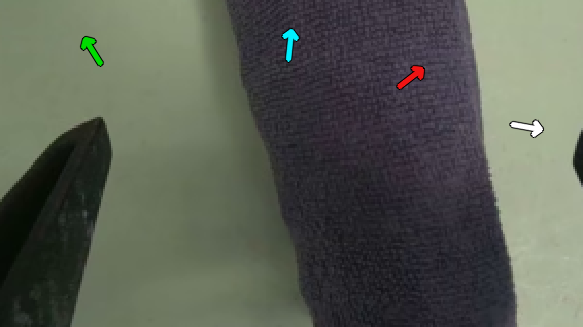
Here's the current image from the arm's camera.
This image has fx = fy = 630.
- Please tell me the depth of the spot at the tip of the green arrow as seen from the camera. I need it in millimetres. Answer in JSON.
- {"estimate_mm": 171}
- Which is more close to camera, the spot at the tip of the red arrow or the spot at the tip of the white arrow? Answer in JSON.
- {"estimate": "spot at the tip of the red arrow"}
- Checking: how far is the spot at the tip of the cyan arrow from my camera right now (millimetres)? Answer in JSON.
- {"estimate_mm": 132}
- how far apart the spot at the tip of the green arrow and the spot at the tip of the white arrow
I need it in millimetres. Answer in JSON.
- {"estimate_mm": 130}
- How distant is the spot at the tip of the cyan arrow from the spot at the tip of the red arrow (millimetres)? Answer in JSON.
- {"estimate_mm": 28}
